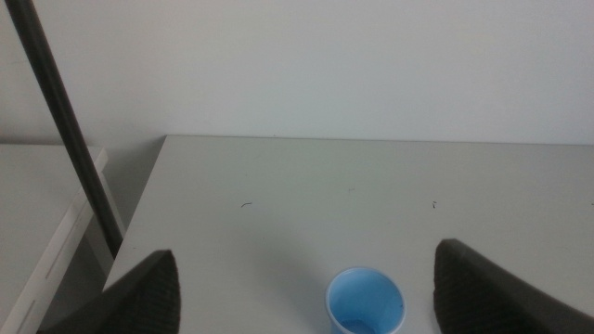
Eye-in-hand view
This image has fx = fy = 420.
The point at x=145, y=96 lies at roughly 65.2 cm from the camera.
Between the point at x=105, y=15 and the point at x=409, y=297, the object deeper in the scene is the point at x=105, y=15.
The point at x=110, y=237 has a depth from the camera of 53.2 cm.
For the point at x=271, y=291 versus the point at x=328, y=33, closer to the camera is the point at x=271, y=291.
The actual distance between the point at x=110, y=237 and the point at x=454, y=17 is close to 52.7 cm.
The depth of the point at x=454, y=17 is 55.7 cm.
